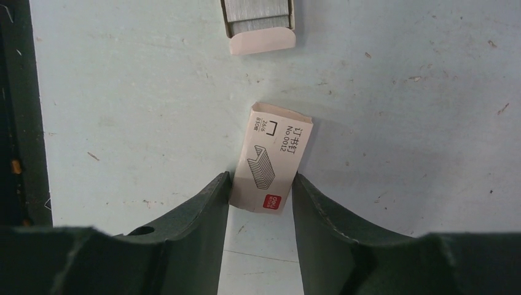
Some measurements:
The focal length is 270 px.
lateral move to align with the small white box at (279,127) - right: 9 mm
the small white box at (279,127) camera range - 124 mm
